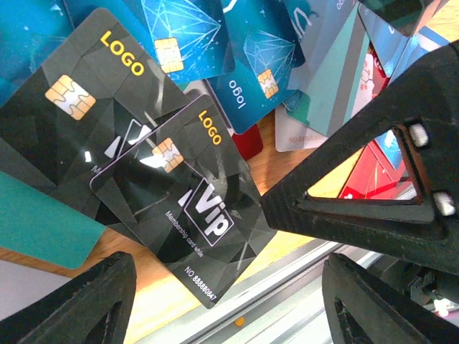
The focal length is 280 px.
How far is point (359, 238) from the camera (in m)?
0.099
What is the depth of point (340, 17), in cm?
15.1
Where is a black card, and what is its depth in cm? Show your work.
Pixel: (182, 190)
Opposite edges: (147, 246), (246, 167)
Apparent span = sqrt((246 - 147)**2 + (246 - 167)**2) = 127 px
True span ~ 5.3 cm
Distance from the camera = focal length * true span / apparent span = 280 * 5.3 / 127 = 11.7 cm
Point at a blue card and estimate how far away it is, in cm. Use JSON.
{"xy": [182, 32], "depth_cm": 9.9}
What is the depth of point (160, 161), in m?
0.102
